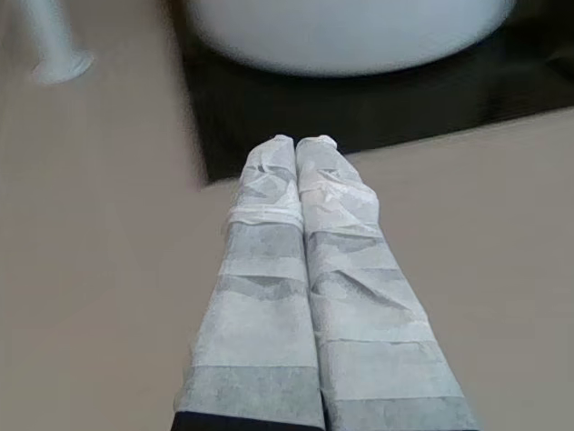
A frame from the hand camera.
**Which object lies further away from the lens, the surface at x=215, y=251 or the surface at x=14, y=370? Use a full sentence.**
Between the surface at x=14, y=370 and the surface at x=215, y=251, the one that lies farther from the camera is the surface at x=215, y=251.

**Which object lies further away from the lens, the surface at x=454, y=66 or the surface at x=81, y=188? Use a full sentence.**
Between the surface at x=81, y=188 and the surface at x=454, y=66, the one that lies farther from the camera is the surface at x=454, y=66.

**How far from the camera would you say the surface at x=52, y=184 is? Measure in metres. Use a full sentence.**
The z-distance from the camera to the surface at x=52, y=184 is 0.452 m.

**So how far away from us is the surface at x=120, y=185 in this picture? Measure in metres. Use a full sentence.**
From where the picture was taken, the surface at x=120, y=185 is about 0.449 m away.

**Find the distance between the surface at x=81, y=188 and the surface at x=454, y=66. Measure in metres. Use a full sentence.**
The real-world distance between the surface at x=81, y=188 and the surface at x=454, y=66 is approximately 0.337 m.

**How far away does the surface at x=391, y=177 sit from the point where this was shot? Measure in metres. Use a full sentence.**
The estimated depth of the surface at x=391, y=177 from the camera is 0.437 m.

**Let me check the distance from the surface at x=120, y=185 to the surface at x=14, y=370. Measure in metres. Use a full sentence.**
The estimated distance from the surface at x=14, y=370 to the surface at x=120, y=185 is 0.161 m.

